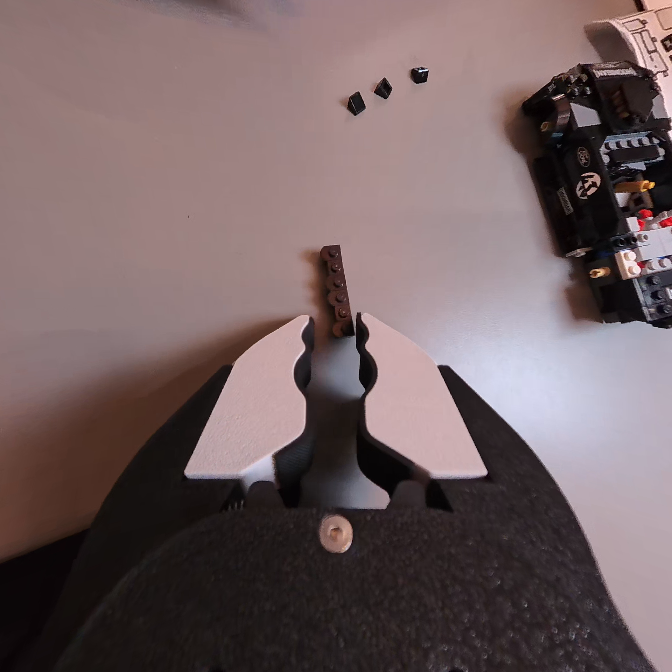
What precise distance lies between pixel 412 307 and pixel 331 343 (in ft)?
0.164

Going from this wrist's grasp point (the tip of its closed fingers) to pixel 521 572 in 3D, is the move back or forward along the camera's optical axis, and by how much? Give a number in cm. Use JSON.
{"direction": "back", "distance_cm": 9.9}

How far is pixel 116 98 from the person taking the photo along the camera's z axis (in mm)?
151

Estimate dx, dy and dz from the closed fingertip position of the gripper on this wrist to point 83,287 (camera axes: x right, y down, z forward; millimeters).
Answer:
(-122, -15, -8)

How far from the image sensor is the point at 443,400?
0.266ft

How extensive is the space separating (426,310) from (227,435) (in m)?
0.124

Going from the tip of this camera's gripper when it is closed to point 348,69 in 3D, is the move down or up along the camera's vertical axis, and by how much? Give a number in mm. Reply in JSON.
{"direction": "up", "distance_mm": 156}

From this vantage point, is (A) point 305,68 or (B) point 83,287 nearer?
(B) point 83,287

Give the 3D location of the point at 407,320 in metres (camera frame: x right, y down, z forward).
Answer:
(0.040, -0.009, 0.157)

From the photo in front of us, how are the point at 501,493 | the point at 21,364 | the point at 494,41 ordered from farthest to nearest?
the point at 494,41, the point at 21,364, the point at 501,493

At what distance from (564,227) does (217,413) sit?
21.7 cm

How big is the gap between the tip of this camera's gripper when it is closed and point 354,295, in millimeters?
20

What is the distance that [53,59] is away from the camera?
149 millimetres

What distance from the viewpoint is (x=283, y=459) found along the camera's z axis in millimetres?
68

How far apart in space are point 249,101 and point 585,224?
0.207 meters

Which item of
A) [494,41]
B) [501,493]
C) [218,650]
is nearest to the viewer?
[218,650]

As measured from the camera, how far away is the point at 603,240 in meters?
0.157

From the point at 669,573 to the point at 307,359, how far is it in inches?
9.34

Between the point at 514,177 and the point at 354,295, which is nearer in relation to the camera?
the point at 354,295

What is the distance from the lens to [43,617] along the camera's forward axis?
100 millimetres

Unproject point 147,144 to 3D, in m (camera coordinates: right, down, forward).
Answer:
(-0.100, -0.102, 0.150)

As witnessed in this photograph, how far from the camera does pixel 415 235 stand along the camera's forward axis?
0.165 meters

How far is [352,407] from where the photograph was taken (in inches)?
5.75

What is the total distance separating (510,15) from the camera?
19.7 cm

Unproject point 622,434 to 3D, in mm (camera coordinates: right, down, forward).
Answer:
(168, 58, 165)

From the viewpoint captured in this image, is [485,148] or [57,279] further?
[485,148]

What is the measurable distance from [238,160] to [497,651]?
0.648 ft
